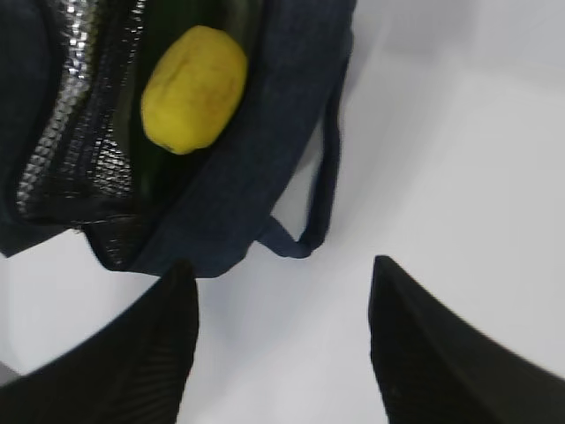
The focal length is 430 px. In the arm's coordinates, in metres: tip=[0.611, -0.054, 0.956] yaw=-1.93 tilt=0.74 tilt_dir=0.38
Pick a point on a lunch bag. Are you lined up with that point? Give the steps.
Lunch bag: at (252, 162)
Spot straight below the gripper: (420, 258)
Gap right in the image ≈ -0.067 m
Gap up in the image ≈ 0.053 m
Image right, in the arm's axes = (cos(yaw), sin(yaw)) = (cos(-1.93), sin(-1.93)) = (-0.352, -0.936)
Image up, in the arm's axes = (-sin(yaw), cos(yaw)) = (0.936, -0.352)
Move = gap right * image right + gap up * image up = -0.067 * (-0.352, -0.936) + 0.053 * (0.936, -0.352) = (0.073, 0.044) m
New position = tip + move = (0.611, -0.054) + (0.073, 0.044) = (0.684, -0.010) m
Length of the move = sqrt(0.073^2 + 0.044^2) = 0.085 m
Lined up (within 0.02 m)? 0.085 >= 0.02, so no
